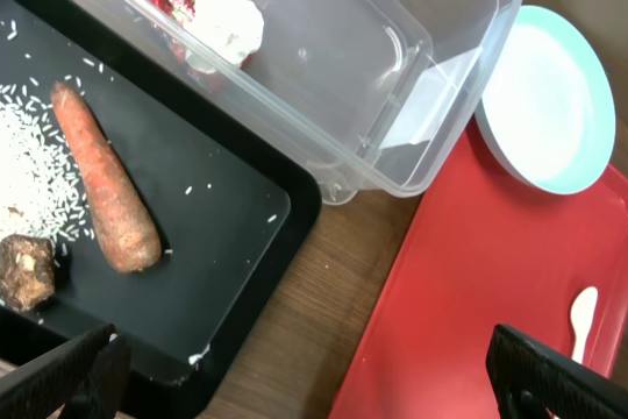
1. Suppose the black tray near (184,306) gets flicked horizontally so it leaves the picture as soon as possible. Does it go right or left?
left
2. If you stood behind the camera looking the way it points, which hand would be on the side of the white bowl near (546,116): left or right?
right
